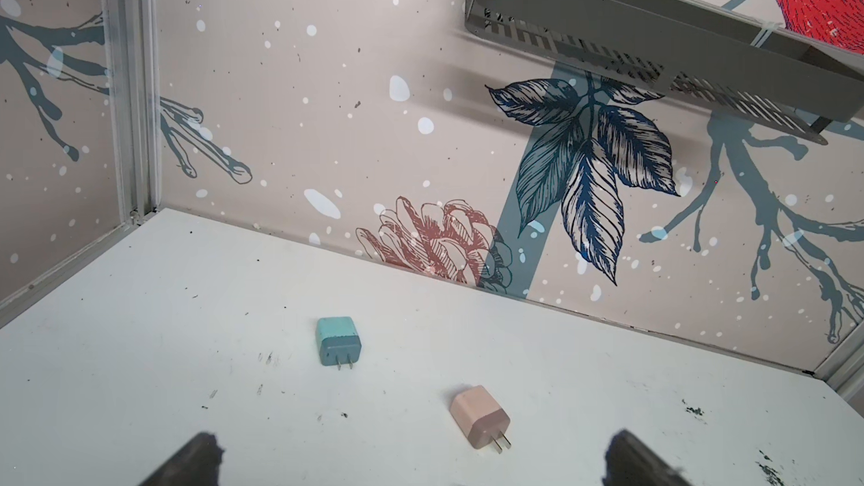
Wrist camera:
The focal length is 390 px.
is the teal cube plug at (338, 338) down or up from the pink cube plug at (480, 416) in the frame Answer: Up.
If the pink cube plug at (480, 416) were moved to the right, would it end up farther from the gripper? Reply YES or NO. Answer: YES.
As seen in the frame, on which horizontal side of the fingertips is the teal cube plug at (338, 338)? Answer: Left.
